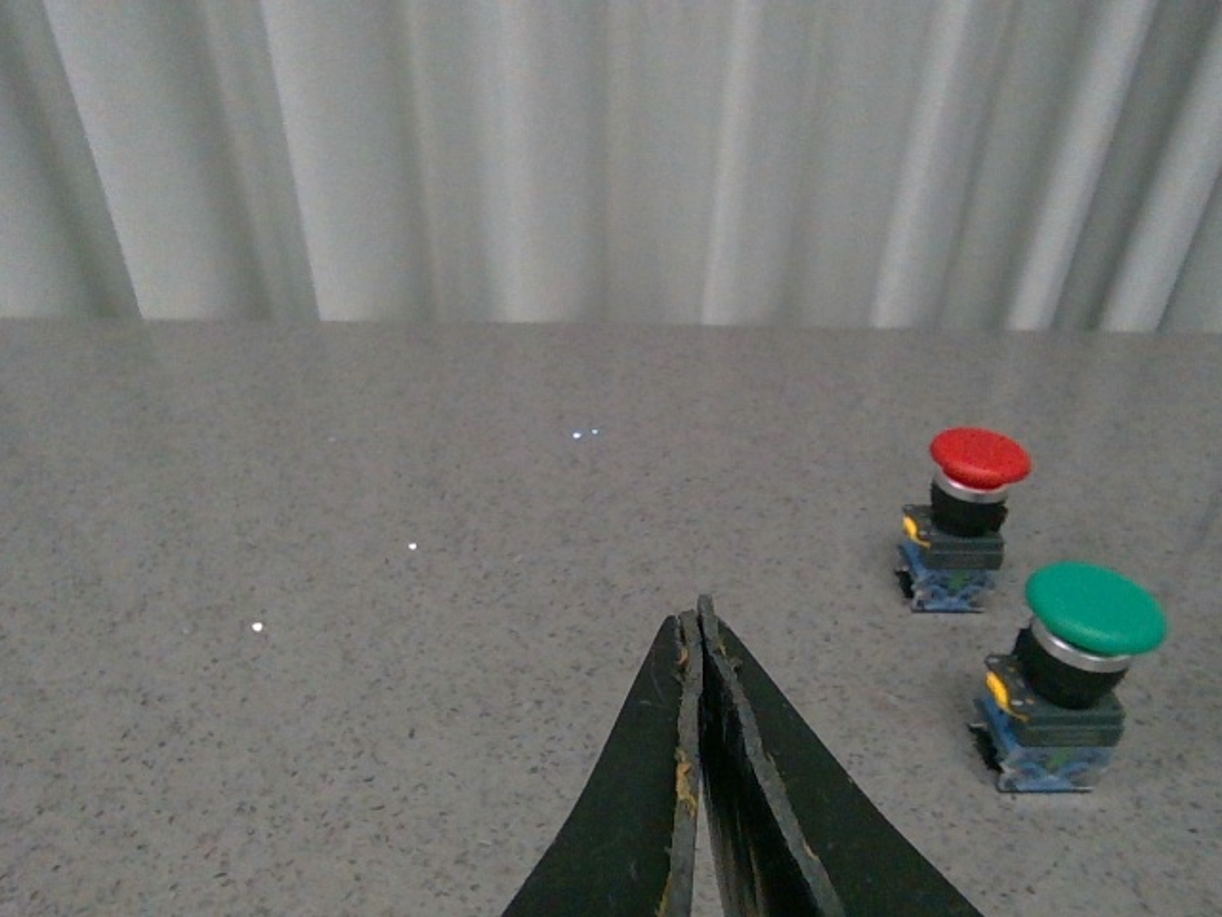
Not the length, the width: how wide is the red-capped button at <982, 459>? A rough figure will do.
0.04 m
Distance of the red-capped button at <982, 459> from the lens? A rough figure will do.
0.30 m
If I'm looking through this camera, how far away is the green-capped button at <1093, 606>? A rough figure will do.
0.23 m
